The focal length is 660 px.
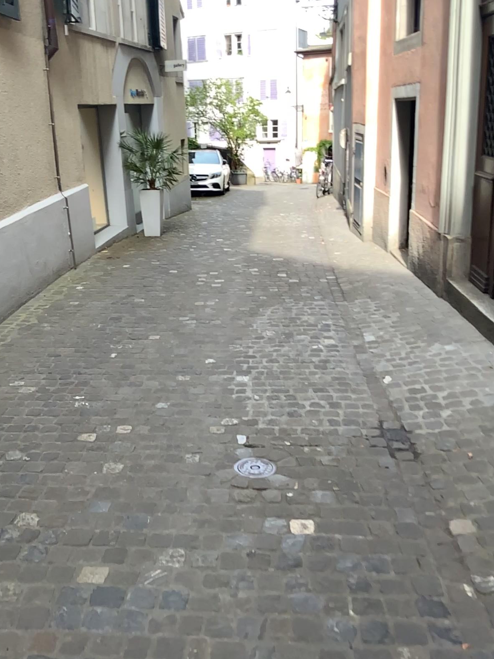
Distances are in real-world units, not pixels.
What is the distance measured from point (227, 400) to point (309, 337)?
1.23m

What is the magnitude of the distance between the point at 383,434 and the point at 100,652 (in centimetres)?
180

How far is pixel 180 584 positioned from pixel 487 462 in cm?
149

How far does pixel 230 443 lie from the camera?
3.24 metres

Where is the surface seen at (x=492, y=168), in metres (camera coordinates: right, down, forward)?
(1.73, -1.13, 4.65)

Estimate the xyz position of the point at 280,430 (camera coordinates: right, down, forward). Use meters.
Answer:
(0.17, 0.51, 3.37)

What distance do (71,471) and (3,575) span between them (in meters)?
0.71

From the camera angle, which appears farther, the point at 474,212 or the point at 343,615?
the point at 474,212

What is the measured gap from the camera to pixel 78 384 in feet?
13.0

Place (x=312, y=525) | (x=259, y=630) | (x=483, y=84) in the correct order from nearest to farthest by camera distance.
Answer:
(x=259, y=630) → (x=312, y=525) → (x=483, y=84)

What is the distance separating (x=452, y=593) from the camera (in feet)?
7.24

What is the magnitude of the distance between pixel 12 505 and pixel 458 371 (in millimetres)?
2610

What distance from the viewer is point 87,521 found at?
2581 mm

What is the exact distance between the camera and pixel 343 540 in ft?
8.14

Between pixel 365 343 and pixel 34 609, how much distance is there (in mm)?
3021

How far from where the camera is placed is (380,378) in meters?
4.01

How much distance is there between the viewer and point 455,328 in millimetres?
4775

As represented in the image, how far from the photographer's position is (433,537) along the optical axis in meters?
2.50

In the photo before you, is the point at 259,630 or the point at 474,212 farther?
the point at 474,212

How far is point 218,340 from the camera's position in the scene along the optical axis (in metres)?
4.74

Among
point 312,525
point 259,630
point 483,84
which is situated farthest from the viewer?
point 483,84

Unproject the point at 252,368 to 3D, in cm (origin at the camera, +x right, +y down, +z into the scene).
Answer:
(4, 25, 421)
